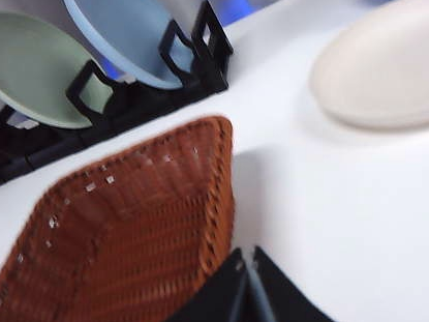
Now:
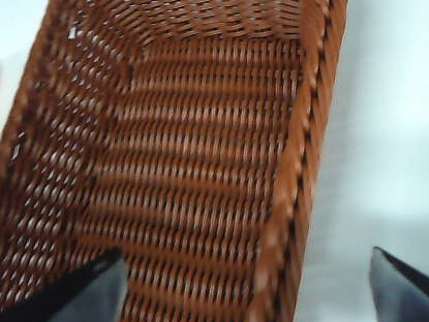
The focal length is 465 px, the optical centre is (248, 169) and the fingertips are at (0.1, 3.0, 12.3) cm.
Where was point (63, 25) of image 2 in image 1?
[44, 219]
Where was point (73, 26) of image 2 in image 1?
[52, 220]
